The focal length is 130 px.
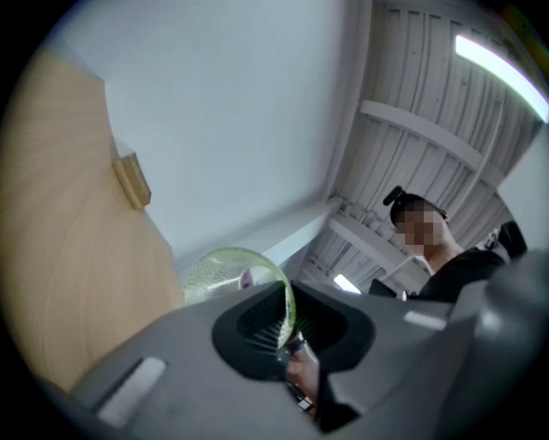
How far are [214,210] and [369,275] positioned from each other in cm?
261.1

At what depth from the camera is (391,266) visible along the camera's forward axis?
1349 millimetres

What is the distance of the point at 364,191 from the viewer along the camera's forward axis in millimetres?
1540

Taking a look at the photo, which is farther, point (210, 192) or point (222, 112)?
point (210, 192)

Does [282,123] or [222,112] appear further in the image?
[282,123]

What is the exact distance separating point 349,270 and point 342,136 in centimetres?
235.1

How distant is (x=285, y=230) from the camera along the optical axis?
1.31 meters

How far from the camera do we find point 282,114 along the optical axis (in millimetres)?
720

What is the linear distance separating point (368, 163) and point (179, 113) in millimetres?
1818

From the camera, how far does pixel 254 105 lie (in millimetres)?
583

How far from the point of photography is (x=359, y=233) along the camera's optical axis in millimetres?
1653

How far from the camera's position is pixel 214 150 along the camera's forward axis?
61.8 centimetres

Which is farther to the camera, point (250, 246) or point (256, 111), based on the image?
point (250, 246)

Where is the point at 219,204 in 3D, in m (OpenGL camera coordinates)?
(-0.417, 0.097, -0.840)

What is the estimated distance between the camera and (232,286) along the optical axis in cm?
12.1

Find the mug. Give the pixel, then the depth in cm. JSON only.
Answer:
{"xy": [219, 273], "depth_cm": 11.8}

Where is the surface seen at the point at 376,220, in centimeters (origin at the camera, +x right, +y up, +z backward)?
(134.4, -3.2, -156.8)

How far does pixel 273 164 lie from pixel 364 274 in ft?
8.04
